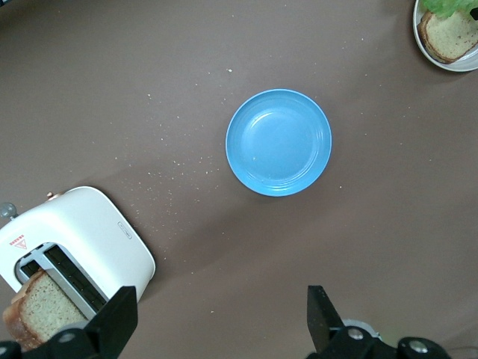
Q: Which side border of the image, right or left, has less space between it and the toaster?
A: left
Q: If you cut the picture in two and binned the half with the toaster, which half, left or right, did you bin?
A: left
